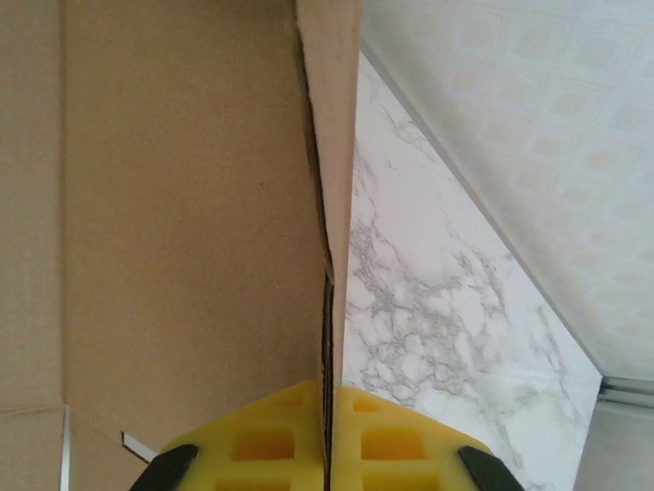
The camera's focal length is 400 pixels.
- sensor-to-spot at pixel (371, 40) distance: 40.4 centimetres.
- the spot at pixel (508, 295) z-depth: 46.7 centimetres.
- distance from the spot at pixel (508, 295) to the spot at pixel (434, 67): 26.6 centimetres.
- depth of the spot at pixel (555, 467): 47.3 centimetres.
